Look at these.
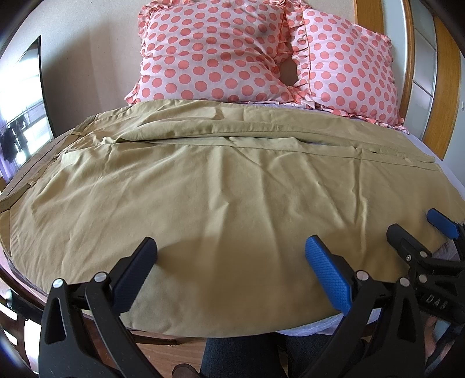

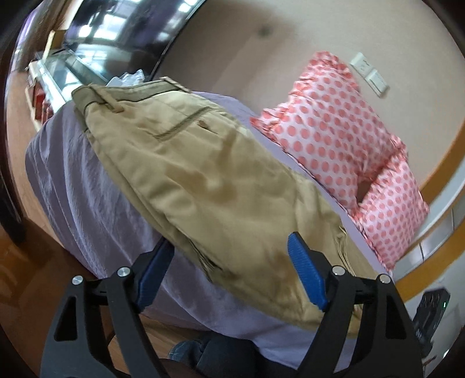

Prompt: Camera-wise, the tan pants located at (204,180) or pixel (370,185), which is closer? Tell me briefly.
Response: the tan pants located at (204,180)

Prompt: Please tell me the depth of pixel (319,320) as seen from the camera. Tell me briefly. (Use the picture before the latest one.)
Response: 7.8 centimetres.

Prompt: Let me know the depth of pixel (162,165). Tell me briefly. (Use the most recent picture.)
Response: 10.3 centimetres or so.

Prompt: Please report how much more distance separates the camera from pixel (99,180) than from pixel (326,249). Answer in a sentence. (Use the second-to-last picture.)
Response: That's about 8.4 centimetres.

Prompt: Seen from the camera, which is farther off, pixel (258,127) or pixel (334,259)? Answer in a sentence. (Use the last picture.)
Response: I'd go with pixel (258,127).

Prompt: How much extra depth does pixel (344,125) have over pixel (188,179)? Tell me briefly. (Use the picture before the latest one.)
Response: Approximately 12.4 centimetres.

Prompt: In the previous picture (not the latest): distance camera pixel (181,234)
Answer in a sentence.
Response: The camera is 12.5 centimetres from pixel (181,234).

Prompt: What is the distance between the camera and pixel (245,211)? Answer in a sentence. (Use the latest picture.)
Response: It's about 14.1 centimetres away.

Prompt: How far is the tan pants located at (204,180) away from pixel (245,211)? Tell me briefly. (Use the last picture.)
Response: Best guess: 4.2 centimetres.

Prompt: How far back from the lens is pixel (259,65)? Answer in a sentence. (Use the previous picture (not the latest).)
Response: It's roughly 40.0 centimetres from the lens.

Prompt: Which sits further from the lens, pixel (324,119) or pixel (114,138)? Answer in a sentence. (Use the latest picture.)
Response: Pixel (324,119) is the more distant one.

